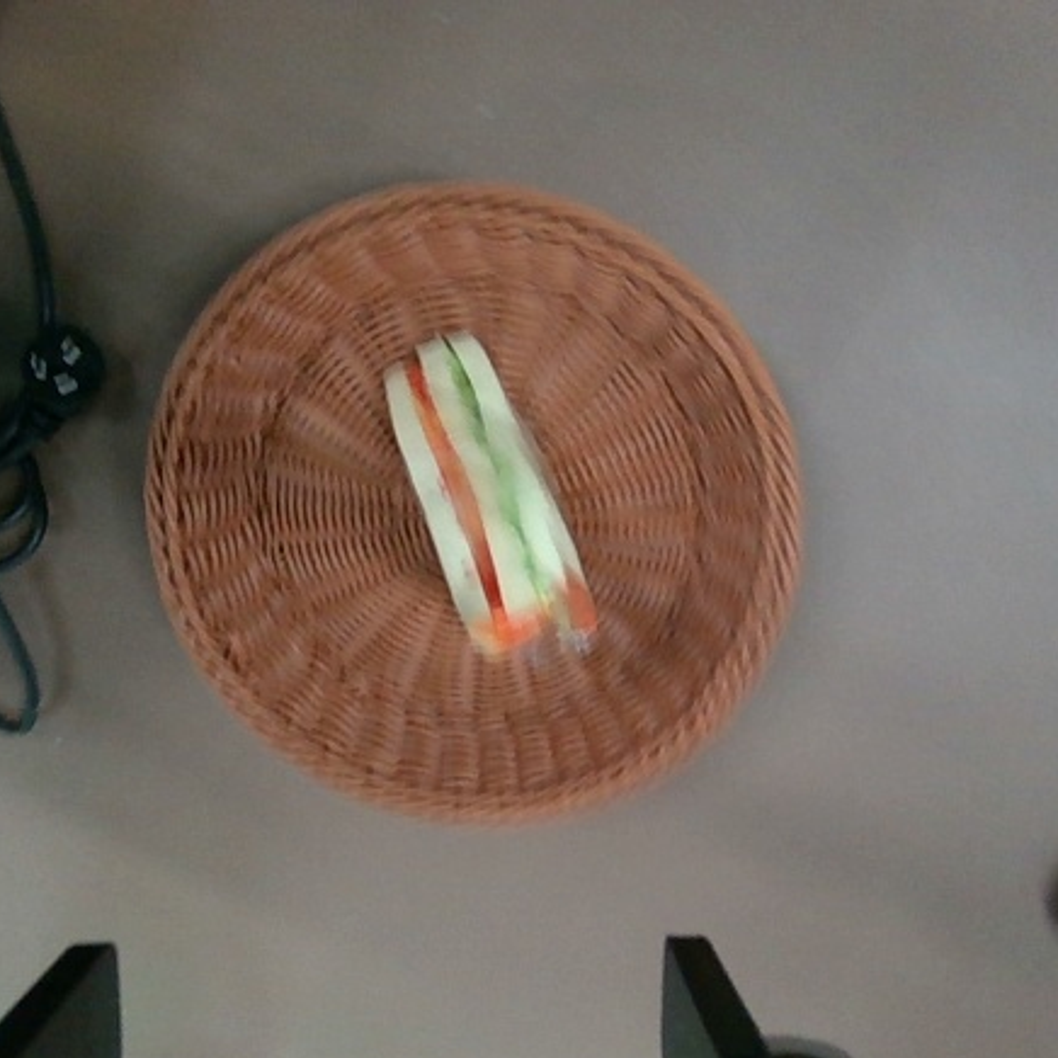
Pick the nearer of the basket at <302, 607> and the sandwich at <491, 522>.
the sandwich
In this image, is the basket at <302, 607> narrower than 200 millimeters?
nope
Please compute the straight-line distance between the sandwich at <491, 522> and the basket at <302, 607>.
13.4 centimeters
